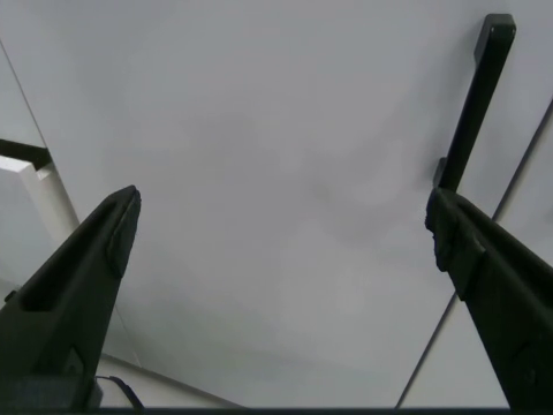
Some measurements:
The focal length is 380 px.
> Which lies at a shorter distance from the camera: the point at [499, 300] or the flat cabinet door at [274, 138]?
The point at [499, 300]
> Find the depth of the point at [309, 148].
26.0 cm
> Guess how far the point at [500, 75] is from the lens.
19.8 cm
